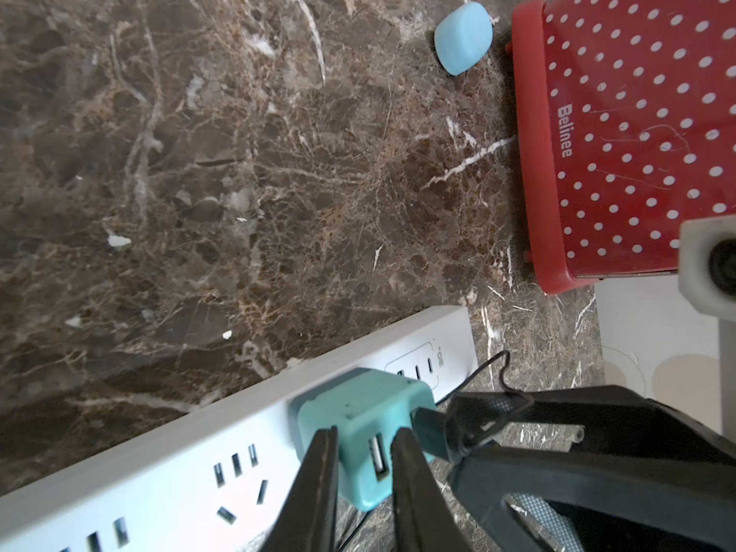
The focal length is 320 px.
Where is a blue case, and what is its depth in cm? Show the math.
Pixel: (462, 38)
Edges: (438, 57), (491, 17)
Size in pixels = √((491 - 438)² + (57 - 17)²) = 66 px
True size ≈ 5.6 cm
Distance = focal length × true size / size in pixels = 320 × 5.6 / 66 = 27.2 cm
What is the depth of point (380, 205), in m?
0.217
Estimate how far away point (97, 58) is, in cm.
12.8
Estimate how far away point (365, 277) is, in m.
0.206
